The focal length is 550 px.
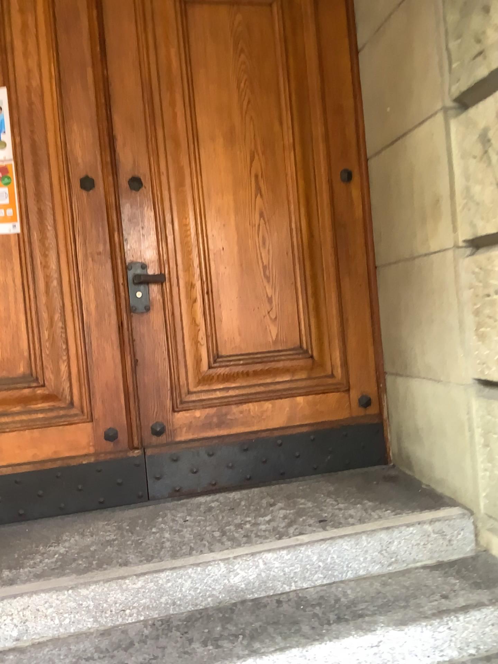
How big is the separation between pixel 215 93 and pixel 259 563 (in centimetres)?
198

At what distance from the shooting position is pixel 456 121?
6.47 feet

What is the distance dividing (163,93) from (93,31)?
1.28 ft

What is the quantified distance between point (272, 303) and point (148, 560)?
123cm

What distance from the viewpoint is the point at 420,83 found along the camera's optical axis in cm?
211

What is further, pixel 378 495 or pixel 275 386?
pixel 275 386

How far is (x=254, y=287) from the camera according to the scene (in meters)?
2.56

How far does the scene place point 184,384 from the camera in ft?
8.18

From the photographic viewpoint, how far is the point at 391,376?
2604 mm

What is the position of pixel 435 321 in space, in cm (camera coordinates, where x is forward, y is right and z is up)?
(218, 74, 1)

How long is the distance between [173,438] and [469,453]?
4.05ft

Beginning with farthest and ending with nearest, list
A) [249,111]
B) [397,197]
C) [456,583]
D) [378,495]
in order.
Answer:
1. [249,111]
2. [397,197]
3. [378,495]
4. [456,583]

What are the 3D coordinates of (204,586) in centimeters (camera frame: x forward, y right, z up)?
(184, -14, -87)

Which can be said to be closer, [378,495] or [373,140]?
[378,495]

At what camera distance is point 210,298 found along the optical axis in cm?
252

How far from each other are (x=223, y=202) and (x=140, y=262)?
0.47 m

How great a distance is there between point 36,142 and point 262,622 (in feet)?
6.70

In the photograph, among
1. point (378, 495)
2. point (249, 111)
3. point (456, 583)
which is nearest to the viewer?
point (456, 583)

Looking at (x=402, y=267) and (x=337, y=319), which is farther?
(x=337, y=319)

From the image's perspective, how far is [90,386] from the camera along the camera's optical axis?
2398 millimetres

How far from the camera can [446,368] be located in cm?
212

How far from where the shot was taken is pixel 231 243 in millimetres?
2537

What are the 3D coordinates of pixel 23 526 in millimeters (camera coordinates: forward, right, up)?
(2229, -907, -815)
